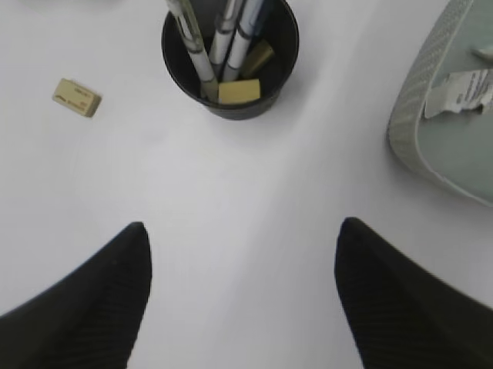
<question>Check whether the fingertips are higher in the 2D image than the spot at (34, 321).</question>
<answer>yes</answer>
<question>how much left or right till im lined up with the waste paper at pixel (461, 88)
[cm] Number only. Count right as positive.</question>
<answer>+16.7</answer>
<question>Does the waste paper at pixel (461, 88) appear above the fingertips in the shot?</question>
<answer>yes</answer>
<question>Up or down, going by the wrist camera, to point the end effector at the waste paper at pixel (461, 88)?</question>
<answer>up</answer>
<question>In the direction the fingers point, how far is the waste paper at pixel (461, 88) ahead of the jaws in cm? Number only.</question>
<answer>18.4</answer>
